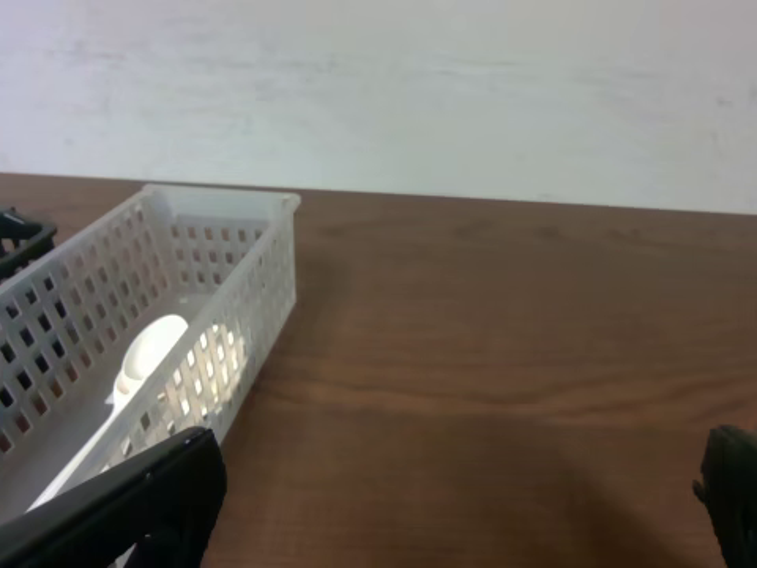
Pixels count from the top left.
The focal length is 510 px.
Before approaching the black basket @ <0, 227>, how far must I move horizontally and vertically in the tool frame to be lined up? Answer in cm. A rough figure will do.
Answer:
left by 30 cm, down by 4 cm
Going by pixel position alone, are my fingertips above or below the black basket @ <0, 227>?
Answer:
below
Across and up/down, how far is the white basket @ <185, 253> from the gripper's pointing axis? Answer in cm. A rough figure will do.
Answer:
left by 21 cm, down by 7 cm
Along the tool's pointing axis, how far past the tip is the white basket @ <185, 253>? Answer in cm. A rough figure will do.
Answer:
approx. 30 cm
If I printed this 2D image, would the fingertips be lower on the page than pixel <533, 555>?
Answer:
no
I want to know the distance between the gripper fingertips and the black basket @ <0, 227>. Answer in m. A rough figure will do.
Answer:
approx. 0.39 m
